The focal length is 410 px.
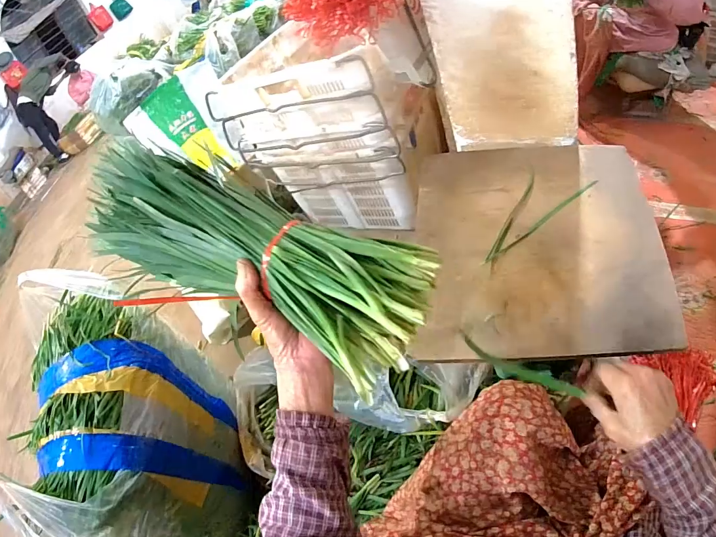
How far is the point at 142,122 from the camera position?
1197 millimetres

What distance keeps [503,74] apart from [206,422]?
34.34 inches

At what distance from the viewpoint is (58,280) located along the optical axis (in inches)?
24.73

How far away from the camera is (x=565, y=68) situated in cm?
58.7

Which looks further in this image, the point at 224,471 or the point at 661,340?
the point at 224,471

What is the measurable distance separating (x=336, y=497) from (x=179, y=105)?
54.10 inches

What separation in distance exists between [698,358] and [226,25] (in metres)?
2.522

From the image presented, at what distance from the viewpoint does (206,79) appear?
1.293 metres

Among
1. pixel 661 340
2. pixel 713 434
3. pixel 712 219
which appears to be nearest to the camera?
pixel 661 340

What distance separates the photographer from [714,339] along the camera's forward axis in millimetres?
674

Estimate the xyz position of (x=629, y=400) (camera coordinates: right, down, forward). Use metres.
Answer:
(0.240, 0.117, 0.285)

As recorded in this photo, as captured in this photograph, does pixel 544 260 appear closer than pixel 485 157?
Yes

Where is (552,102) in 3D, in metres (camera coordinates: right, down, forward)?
(0.364, -0.319, 0.655)

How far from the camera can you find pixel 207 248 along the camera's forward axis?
1.155ft

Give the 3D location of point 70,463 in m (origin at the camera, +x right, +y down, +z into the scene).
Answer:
(-0.464, 0.303, 0.463)

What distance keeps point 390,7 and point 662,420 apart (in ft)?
2.214

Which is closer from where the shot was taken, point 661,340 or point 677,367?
point 661,340

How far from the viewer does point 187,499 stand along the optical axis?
1.879 feet

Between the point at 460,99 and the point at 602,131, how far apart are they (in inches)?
34.53

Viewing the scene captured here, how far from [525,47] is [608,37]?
30.69 inches

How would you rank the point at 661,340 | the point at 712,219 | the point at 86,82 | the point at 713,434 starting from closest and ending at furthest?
the point at 661,340
the point at 713,434
the point at 712,219
the point at 86,82

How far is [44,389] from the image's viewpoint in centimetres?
59.3

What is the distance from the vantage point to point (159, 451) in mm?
553
